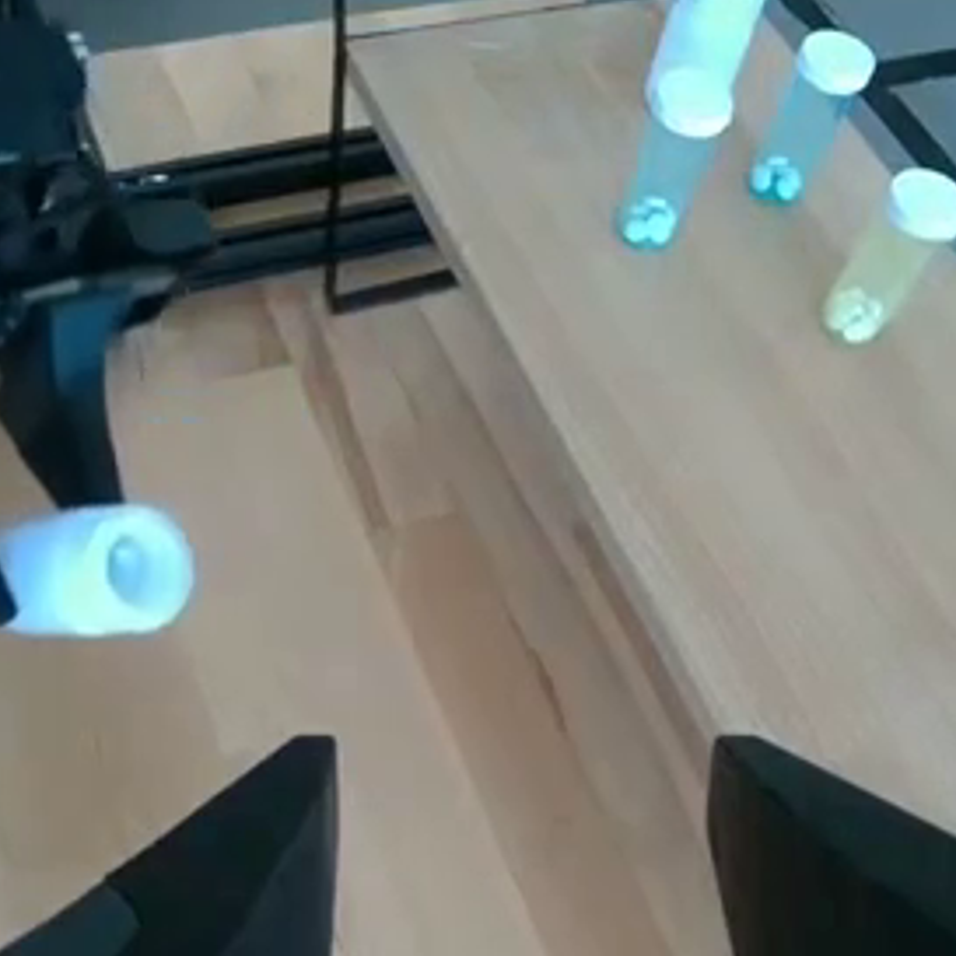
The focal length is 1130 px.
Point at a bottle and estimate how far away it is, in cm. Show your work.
Position in the image: (922, 222)
Opposite edges: (851, 341), (944, 176)
Size in pixels = √((944 − 851)² + (341 − 176)²) = 189 px
Physical size ≈ 6.4 cm
Depth = focal length × physical size ÷ size in pixels = 1130 × 6.4 ÷ 189 = 38.3 cm
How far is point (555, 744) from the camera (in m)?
0.485
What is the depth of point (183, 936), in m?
0.066
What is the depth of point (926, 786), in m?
0.332
